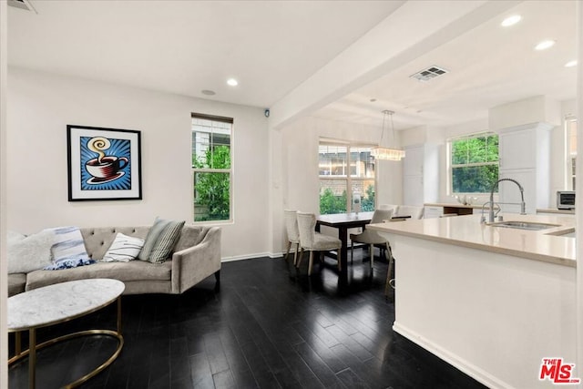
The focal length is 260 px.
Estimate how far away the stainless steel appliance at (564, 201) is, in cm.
397.5
